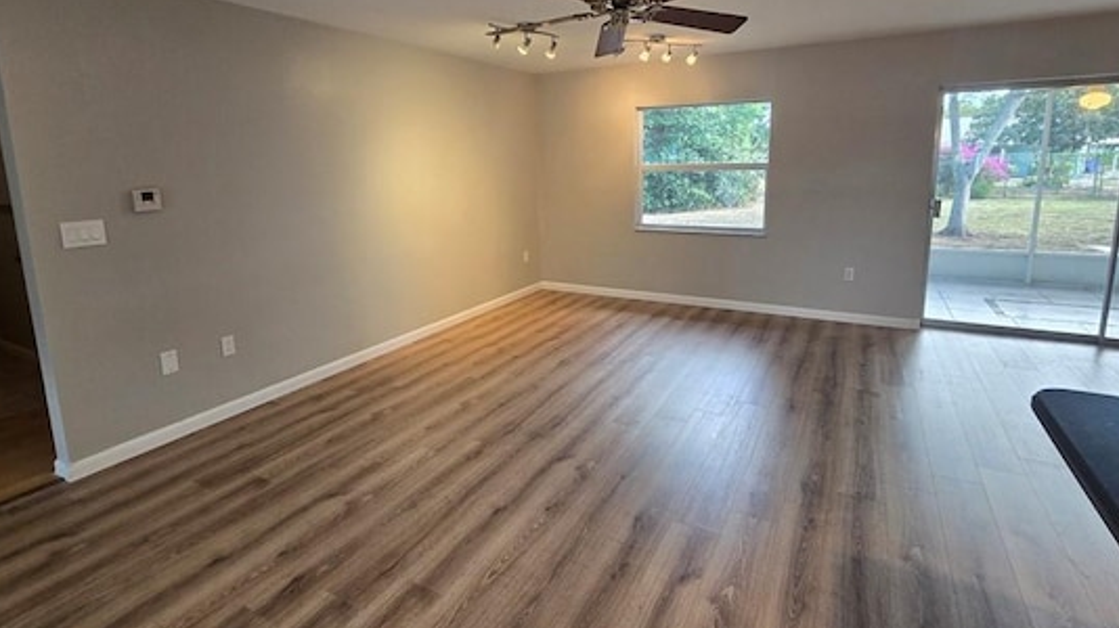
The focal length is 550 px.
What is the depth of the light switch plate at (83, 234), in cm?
263.6
